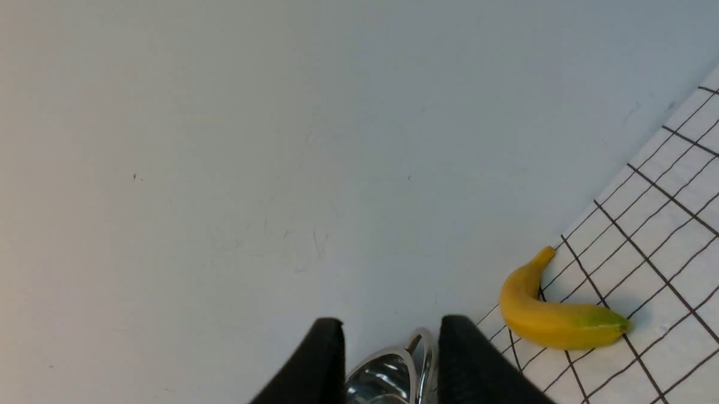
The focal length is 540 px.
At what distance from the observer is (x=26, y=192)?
504mm

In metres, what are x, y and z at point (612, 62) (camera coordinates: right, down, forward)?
(0.224, -0.124, 0.483)

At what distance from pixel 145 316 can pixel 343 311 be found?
208 mm

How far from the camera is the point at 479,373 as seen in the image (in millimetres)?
88

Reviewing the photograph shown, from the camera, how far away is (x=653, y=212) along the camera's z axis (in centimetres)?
45.5

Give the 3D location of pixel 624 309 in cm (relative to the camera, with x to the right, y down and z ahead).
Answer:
(20.2, 8.3, 41.3)

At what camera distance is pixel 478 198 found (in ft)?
1.77

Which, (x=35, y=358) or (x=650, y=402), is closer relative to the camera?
(x=650, y=402)

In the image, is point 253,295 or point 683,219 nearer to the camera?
point 683,219

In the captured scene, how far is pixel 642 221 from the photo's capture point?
0.46m

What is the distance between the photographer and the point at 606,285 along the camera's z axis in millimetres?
450

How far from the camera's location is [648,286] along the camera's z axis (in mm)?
405

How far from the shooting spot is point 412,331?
2.015ft

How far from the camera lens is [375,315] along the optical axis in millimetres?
604

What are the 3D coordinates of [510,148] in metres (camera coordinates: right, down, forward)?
(0.143, -0.051, 0.516)

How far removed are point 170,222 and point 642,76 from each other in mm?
457

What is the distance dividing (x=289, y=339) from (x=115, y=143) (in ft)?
0.89

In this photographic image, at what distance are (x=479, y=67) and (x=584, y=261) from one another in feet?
0.66

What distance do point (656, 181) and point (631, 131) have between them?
0.06 meters

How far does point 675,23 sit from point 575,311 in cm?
26.8

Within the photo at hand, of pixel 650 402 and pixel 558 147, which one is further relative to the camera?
pixel 558 147
